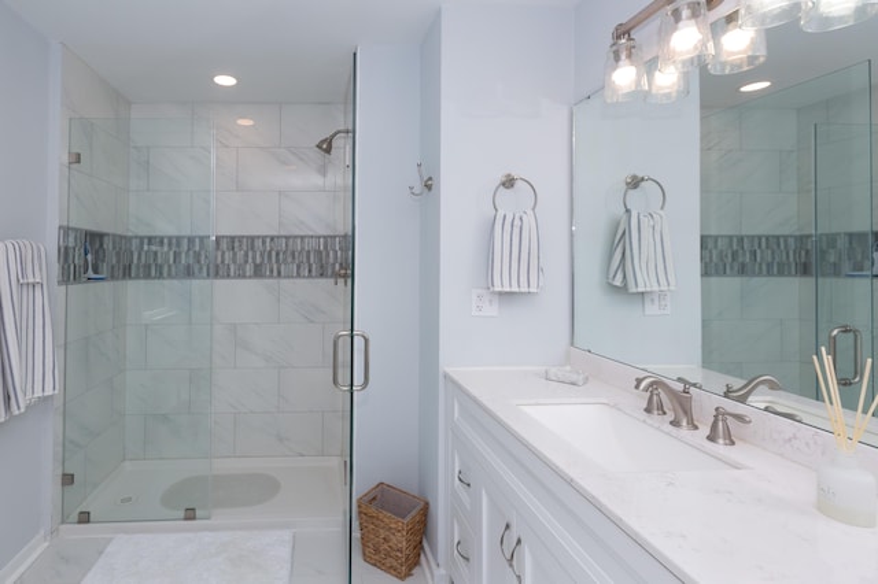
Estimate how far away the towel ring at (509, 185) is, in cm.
215.6
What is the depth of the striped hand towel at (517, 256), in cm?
207.6
